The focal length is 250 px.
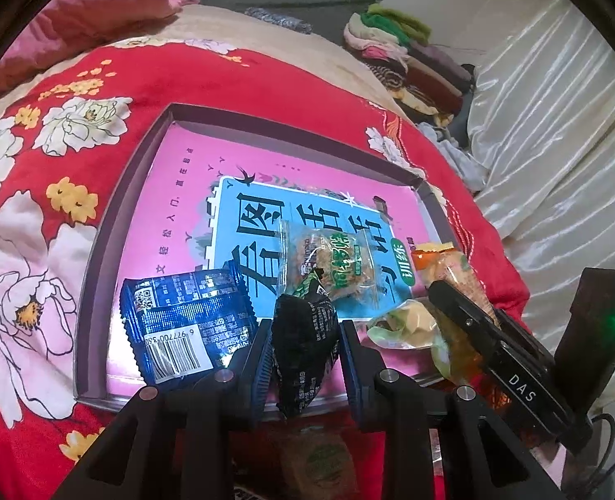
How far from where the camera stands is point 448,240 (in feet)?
0.841

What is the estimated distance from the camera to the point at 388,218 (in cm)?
25.7

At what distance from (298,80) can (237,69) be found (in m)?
0.121

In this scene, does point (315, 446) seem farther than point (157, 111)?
No

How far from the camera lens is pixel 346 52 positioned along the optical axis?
3.701 ft

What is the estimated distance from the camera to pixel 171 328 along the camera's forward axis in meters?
0.096

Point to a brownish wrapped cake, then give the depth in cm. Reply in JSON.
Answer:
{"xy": [318, 466], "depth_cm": 8.6}

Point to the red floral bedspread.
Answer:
(32,144)

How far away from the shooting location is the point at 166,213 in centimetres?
15.1

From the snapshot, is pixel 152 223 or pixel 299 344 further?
pixel 152 223

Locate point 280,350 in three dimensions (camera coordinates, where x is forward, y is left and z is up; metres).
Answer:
(0.096, 0.011, -0.040)

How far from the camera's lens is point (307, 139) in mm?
237

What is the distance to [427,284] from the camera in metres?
0.174

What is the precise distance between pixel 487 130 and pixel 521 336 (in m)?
1.784

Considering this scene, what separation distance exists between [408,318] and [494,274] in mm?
254

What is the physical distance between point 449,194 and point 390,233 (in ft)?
0.781

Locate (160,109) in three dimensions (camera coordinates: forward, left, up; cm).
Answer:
(20.2, 15.1, 14.6)

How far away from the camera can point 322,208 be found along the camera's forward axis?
0.219 metres

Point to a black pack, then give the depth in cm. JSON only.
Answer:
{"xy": [304, 342], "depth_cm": 9.5}

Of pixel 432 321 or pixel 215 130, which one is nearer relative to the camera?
pixel 432 321
